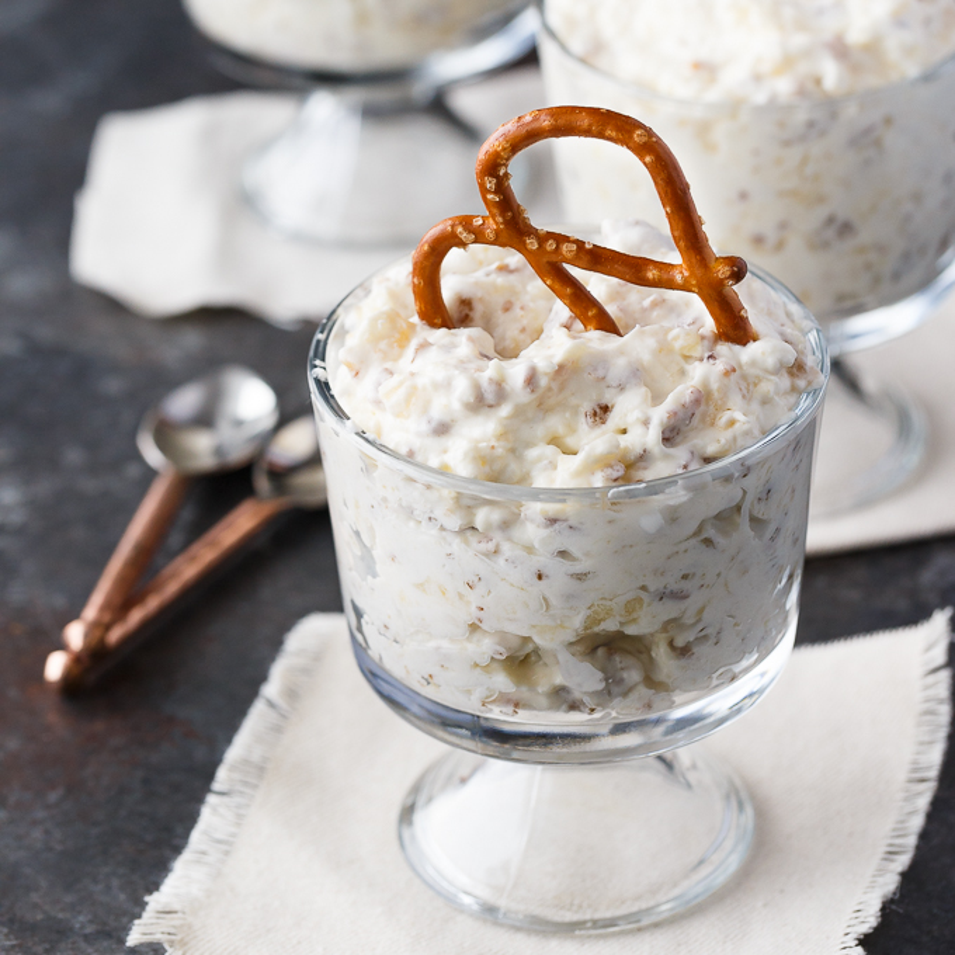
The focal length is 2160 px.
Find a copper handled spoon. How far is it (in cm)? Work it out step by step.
Pixel: (177, 458)
Opposite edges: (48, 677), (245, 368)
Span in pixels = √((245 - 48)² + (677 - 368)²) = 366 px
Real span ≈ 8.3 cm
Depth = focal length · real span / span in pixels = 2160 · 8.3 / 366 = 49.0 cm
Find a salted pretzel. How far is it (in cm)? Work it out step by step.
Pixel: (577, 250)
Opposite edges: (440, 222), (743, 261)
Span in pixels = √((743 - 440)² + (261 - 222)²) = 305 px
Real span ≈ 4.9 cm
Depth = focal length · real span / span in pixels = 2160 · 4.9 / 305 = 34.7 cm
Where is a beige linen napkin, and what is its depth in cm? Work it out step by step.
Pixel: (205, 221)
Opposite edges: (70, 242), (538, 153)
Span in pixels = √((538 - 70)² + (242 - 153)²) = 476 px
Real span ≈ 13.0 cm
Depth = focal length · real span / span in pixels = 2160 · 13.0 / 476 = 59.0 cm
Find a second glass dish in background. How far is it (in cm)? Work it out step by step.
Pixel: (805, 225)
Opposite edges: (544, 23), (923, 448)
Span in pixels = √((923 - 544)² + (448 - 23)²) = 569 px
Real span ≈ 11.7 cm
Depth = focal length · real span / span in pixels = 2160 · 11.7 / 569 = 44.4 cm
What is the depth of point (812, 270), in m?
0.447
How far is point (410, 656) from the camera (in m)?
0.361
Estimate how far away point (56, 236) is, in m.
0.583
